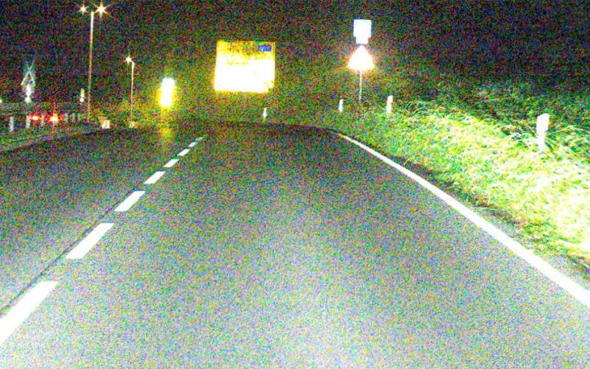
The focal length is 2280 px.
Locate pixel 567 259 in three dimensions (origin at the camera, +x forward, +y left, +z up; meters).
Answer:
(18.01, -2.14, -0.59)

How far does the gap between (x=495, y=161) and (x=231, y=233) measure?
18.0 feet

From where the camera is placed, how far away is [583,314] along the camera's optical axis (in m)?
14.2

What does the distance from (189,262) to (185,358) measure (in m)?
5.83

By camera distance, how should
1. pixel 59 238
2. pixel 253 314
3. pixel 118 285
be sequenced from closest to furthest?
pixel 253 314, pixel 118 285, pixel 59 238

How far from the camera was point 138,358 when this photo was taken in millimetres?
11836

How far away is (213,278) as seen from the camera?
16422 millimetres

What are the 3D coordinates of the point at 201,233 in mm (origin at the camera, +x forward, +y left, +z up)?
(20803, 851, -439)

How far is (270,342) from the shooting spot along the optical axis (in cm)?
1273

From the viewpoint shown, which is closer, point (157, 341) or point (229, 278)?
point (157, 341)

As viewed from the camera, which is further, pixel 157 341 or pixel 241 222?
pixel 241 222

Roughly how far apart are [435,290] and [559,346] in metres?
3.12

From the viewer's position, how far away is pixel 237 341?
12.6 m

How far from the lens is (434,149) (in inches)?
1477

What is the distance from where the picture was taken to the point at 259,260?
59.0ft

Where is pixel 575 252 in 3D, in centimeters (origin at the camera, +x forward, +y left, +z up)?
(1864, -229, -55)

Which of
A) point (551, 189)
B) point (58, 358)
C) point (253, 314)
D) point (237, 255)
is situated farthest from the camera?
point (551, 189)

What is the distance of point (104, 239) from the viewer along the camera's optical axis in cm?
1993

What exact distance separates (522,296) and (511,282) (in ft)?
3.34

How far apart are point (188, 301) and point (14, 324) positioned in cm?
181

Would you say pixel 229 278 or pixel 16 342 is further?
pixel 229 278

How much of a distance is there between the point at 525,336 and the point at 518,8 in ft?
68.0

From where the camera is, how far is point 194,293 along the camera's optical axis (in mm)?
15305
